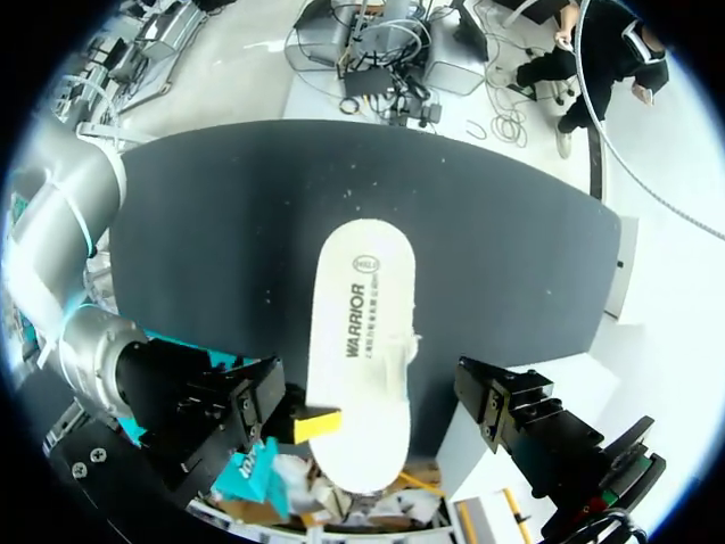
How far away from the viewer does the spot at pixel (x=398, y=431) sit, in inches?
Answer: 6.4in
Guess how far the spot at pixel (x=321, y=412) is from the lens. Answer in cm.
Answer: 15.1cm
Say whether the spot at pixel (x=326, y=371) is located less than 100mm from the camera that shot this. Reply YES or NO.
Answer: NO
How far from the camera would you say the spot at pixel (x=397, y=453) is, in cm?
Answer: 16.4cm
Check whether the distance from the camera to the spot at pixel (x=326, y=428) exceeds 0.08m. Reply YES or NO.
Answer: YES
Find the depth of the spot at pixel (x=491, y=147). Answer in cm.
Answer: 94.4cm
